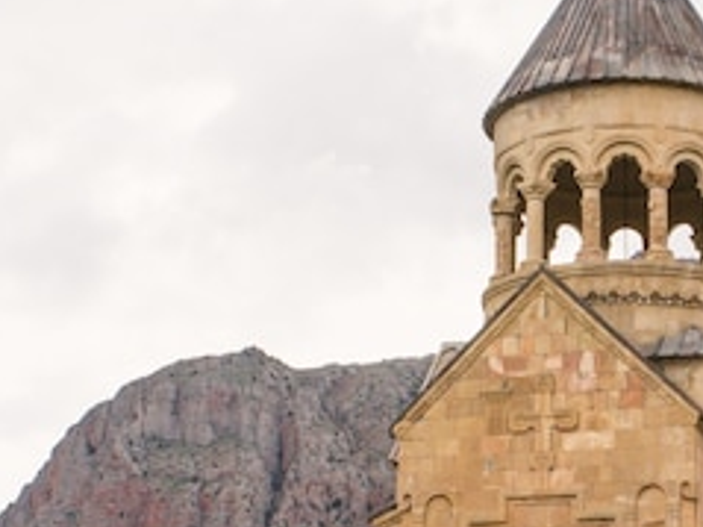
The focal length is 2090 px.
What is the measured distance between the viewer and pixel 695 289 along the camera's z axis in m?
25.3

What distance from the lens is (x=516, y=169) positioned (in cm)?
2597

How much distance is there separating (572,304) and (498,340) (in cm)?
95

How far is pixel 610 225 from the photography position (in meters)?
28.8

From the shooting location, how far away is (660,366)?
81.2ft

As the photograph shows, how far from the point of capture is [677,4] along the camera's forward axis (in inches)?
1047

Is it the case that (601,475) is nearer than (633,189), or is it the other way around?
(601,475)

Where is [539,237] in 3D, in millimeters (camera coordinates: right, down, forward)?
(2293, -329, 25488)

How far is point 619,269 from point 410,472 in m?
3.72

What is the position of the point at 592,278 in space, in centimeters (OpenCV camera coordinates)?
(292, 17, 2522)

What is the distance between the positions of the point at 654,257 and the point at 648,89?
2.04 m

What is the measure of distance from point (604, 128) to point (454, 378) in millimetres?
3818

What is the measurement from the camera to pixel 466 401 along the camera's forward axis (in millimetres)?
23665

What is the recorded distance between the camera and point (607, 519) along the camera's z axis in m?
22.7

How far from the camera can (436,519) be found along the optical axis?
23487 mm

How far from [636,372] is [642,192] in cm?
598

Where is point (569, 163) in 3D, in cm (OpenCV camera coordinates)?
(265, -123, 2551)

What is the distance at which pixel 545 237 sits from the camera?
2656cm

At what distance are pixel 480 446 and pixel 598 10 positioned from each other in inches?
244

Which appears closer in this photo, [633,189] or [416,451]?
[416,451]
